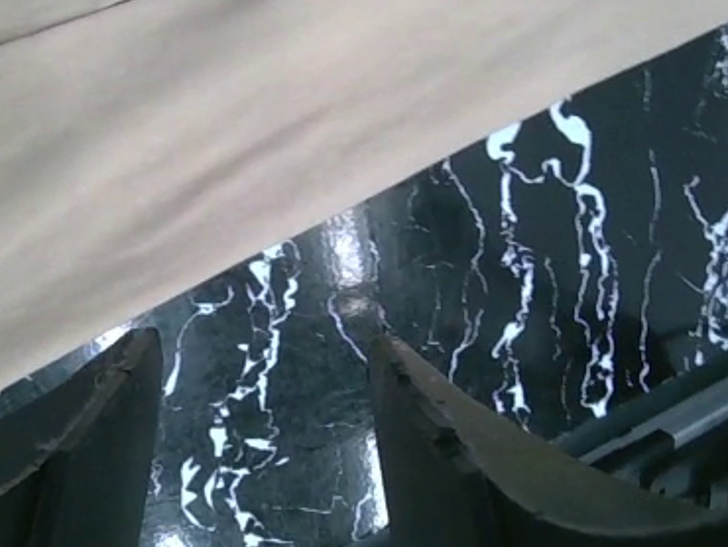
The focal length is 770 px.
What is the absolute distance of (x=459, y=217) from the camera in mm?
364

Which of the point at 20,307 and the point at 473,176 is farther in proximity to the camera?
the point at 473,176

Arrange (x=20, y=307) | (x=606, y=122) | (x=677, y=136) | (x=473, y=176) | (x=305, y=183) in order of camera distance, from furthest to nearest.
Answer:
1. (x=677, y=136)
2. (x=606, y=122)
3. (x=473, y=176)
4. (x=305, y=183)
5. (x=20, y=307)

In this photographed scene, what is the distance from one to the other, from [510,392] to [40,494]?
0.364 m

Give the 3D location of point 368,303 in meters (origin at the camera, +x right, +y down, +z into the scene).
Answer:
(0.001, 0.014, 0.350)

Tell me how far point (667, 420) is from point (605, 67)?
0.794 feet

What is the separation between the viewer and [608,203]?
41.7 centimetres

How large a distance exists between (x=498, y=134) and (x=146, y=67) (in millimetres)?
172

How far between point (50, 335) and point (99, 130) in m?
0.077

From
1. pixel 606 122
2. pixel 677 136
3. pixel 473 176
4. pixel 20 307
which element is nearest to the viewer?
pixel 20 307

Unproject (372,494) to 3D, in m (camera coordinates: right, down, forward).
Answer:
(0.004, 0.109, 0.385)

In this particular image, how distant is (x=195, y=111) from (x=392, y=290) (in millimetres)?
127

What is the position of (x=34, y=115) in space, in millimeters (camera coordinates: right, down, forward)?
(-111, -54, 247)

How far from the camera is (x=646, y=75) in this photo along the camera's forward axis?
0.405 meters

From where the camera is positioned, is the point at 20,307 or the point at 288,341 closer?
the point at 20,307

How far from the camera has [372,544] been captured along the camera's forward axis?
39.6 cm

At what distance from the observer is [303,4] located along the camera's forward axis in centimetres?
28.7

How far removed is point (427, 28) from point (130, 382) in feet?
0.805

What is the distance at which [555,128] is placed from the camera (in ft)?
1.251

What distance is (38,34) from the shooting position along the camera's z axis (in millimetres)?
241

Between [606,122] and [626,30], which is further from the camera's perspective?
[606,122]

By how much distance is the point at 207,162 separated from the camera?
28.5 cm

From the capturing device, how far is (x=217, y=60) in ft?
0.902
